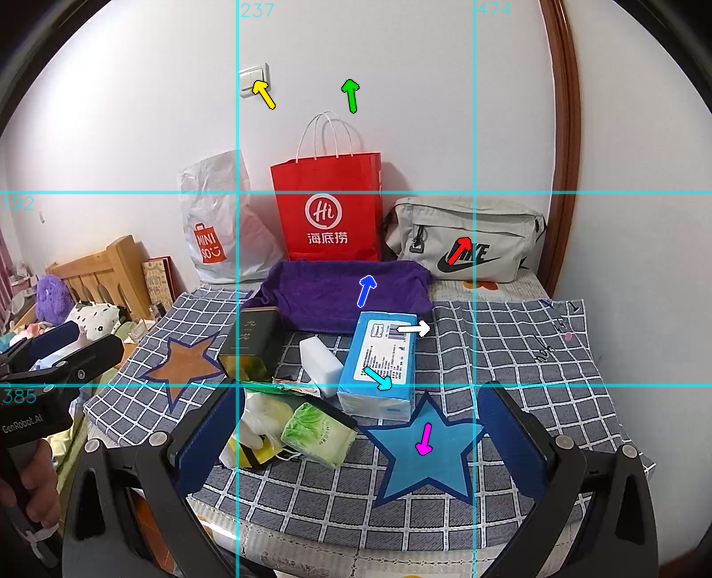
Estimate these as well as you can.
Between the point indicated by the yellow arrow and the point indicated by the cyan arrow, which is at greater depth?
The point indicated by the yellow arrow
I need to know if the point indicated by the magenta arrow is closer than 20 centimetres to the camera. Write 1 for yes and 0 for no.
0
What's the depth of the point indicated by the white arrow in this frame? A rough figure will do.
48 centimetres
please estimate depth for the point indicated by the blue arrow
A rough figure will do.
62 centimetres
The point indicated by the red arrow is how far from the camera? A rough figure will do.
55 centimetres
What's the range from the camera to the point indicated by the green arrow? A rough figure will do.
50 centimetres
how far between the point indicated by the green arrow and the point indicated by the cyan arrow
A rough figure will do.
66 centimetres
